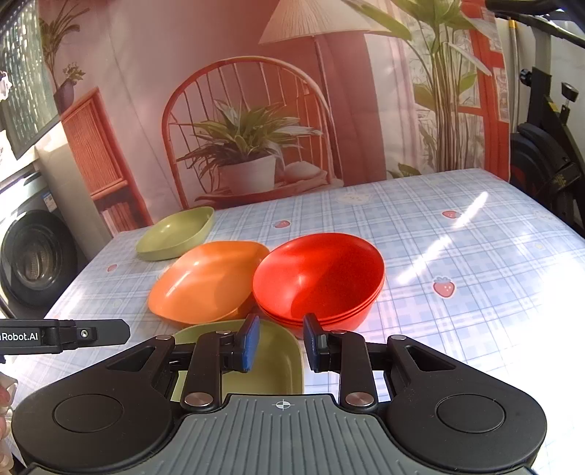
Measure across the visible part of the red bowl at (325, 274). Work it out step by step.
Actual span ≈ 11.7 cm
Edges: (252, 287), (384, 268)
Apparent span = sqrt((384 - 252)^2 + (287 - 268)^2) = 133 px
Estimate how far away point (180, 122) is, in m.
0.573
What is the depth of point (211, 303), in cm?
32.4
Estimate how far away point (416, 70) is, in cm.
45.7
